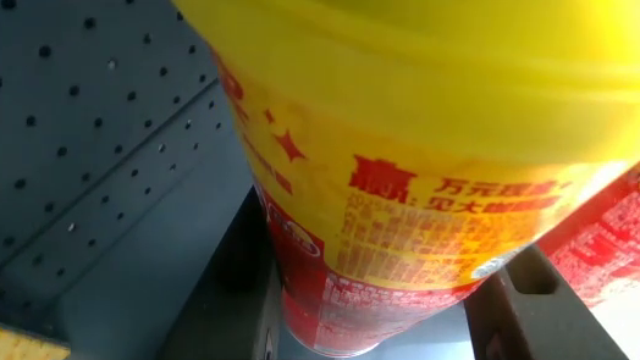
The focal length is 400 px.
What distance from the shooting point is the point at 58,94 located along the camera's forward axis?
0.200 metres

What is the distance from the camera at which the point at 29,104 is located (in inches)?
7.52

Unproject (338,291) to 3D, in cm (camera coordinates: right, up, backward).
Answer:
(0.4, -2.2, -8.0)

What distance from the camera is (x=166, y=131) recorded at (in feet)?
0.902

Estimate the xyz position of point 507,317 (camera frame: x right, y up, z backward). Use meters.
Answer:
(0.037, -0.027, -0.076)

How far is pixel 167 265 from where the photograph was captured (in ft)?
0.918

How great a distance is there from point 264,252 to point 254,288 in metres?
0.011

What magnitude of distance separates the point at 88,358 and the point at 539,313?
0.266 m

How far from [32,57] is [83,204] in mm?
94

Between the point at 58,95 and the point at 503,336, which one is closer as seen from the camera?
the point at 503,336

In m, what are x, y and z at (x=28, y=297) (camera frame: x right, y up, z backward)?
(-0.174, -0.070, -0.241)

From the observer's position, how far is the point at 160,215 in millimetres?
295

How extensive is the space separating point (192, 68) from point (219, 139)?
0.071 meters

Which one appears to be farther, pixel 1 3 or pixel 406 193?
pixel 1 3

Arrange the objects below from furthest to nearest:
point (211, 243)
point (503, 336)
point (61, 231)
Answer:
point (211, 243) > point (61, 231) > point (503, 336)

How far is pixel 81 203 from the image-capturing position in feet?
0.792

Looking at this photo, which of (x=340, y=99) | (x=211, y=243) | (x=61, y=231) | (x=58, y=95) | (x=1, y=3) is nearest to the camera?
(x=340, y=99)

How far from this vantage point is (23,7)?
0.558ft

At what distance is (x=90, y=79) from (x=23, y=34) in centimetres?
3.8

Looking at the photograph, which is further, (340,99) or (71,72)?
(71,72)

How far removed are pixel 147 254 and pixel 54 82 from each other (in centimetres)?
13.1

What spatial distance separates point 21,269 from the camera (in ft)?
0.749

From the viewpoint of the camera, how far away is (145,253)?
0.282 metres
